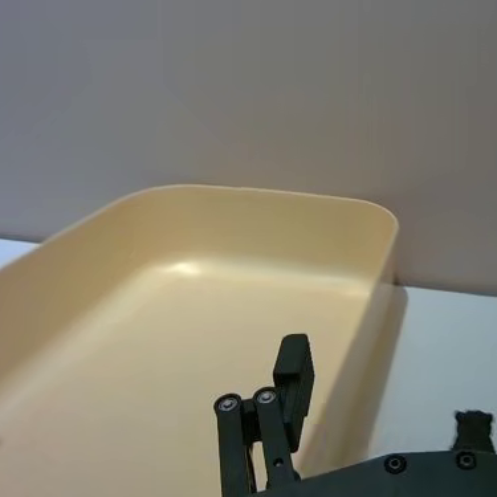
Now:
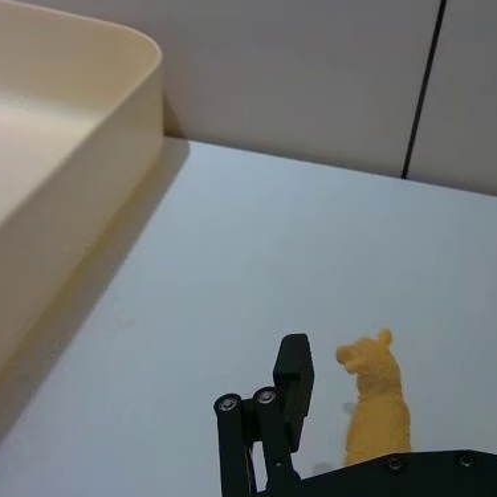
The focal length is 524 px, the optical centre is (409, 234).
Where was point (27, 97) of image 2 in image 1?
[285, 260]
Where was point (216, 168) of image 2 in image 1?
[436, 309]
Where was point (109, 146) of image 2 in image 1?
[379, 299]
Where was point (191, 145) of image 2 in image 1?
[408, 290]
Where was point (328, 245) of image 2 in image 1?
out of view
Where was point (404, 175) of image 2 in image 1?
out of view
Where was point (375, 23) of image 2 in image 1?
out of view
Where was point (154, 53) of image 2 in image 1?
[391, 221]
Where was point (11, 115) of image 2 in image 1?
[273, 276]
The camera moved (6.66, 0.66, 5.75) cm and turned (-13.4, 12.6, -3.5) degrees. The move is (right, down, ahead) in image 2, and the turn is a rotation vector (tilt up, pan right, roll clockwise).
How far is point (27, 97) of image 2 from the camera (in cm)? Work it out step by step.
Same point in image 1: (285, 260)
Lens distortion: too large to triangulate
Estimated depth ≈ 38.1 cm
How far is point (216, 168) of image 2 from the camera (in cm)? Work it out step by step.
Same point in image 1: (436, 309)
Lens distortion: small
Without the rotation = (436, 309) rotated by (13.4, -12.6, 3.5) degrees = (319, 184)
Parallax in x = 319 − 216 = 103 px
Pixels from centre = 319 − 409 = -90 px
Depth = (focal length × move right − pixels from centre × move ahead) / parallax = (524 × 6.66 − (-90) × 5.75) / 103 = (3489.84 − (-517.5)) / 103 = 4007.34 / 103 = 38.9 cm
